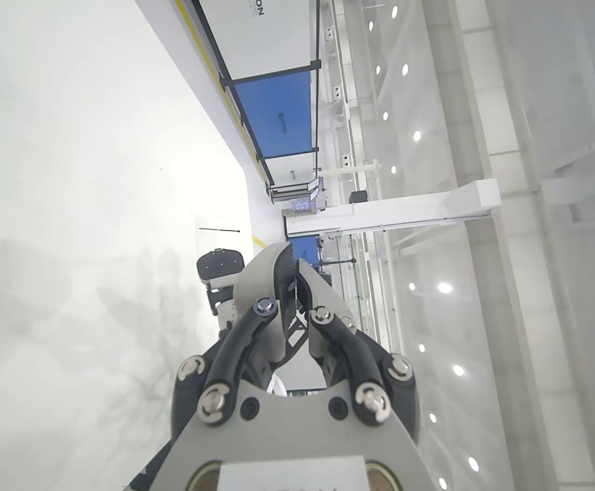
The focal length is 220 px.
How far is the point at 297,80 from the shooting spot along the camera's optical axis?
6.775 ft

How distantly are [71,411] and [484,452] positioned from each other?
490.9cm

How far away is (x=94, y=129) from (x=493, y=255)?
3916 mm

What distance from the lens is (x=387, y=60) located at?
425.7 centimetres

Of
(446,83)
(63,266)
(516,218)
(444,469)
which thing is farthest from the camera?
(444,469)

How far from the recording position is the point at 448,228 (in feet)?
11.478

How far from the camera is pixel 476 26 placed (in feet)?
8.071

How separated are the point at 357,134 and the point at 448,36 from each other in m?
2.269

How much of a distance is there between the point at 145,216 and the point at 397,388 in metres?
0.314

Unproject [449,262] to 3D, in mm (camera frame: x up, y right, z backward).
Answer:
(-54, 2588, -3502)

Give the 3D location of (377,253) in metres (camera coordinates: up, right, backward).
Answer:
(0.158, 2.084, -5.285)

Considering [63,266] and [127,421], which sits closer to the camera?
[63,266]

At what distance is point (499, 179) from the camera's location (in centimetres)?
252.7

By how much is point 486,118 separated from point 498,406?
3772 mm

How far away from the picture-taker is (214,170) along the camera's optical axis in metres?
0.475

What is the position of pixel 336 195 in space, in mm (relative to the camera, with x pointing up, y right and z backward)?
(1578, 1029, -5116)

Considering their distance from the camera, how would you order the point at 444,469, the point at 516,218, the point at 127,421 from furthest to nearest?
the point at 444,469 → the point at 516,218 → the point at 127,421

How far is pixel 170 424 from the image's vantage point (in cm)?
25.8

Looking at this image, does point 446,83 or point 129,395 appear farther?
point 446,83

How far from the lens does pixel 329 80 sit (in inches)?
178.78

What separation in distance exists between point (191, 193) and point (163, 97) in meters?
0.144

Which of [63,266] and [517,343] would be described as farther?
[517,343]

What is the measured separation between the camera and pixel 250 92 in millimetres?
2138
